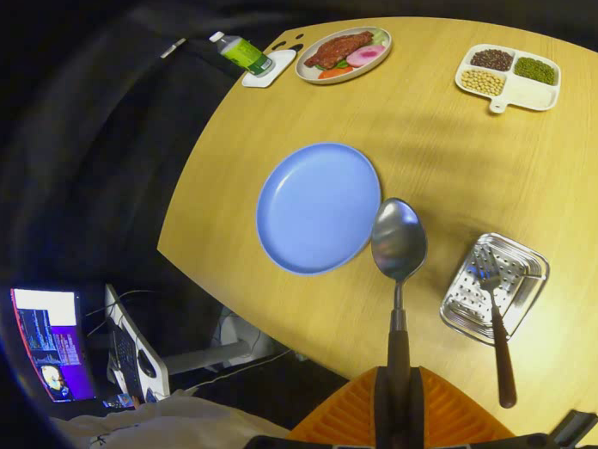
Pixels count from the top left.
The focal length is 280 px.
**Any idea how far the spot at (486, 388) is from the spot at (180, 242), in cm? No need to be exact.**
65 cm

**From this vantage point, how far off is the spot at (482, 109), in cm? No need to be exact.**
31 cm

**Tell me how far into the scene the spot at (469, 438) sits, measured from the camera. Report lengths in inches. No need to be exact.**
2 in

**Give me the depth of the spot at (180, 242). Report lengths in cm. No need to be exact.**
61 cm

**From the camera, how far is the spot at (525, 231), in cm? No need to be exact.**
24 cm

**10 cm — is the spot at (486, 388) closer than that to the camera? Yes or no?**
no

